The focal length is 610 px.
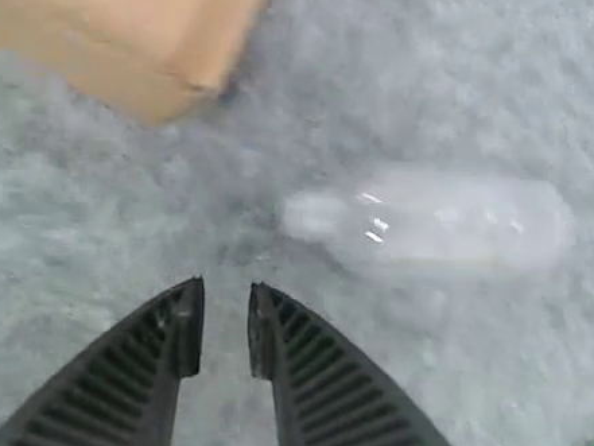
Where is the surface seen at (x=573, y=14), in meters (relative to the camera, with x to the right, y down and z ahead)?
(0.133, -0.101, 0.297)

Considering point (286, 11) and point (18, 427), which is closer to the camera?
point (18, 427)

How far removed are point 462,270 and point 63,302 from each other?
16.1 cm

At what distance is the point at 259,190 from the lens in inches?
8.66

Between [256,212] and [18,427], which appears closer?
[18,427]

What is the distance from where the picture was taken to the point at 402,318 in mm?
248

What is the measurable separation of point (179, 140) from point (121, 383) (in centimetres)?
12.2

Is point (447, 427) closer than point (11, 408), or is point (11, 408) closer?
point (11, 408)

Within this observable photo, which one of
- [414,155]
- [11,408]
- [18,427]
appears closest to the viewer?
[18,427]

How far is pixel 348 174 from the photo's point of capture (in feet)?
0.78

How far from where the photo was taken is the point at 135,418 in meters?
0.09

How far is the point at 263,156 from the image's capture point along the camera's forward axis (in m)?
0.22

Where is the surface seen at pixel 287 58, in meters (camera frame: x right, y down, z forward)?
(-0.004, -0.062, 0.226)

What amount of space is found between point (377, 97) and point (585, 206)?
0.12 metres

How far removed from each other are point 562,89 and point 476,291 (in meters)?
0.11

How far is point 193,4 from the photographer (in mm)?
207

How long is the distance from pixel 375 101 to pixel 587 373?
16.7 cm

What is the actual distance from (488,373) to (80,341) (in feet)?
0.56

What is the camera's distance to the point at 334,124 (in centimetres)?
23.5

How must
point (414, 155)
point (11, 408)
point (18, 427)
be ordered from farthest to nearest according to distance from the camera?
point (414, 155) > point (11, 408) > point (18, 427)

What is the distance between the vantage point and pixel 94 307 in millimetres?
194

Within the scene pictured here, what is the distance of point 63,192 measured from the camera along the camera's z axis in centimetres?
19.0

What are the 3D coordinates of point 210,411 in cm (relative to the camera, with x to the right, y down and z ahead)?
(-3.0, 6.5, 21.2)
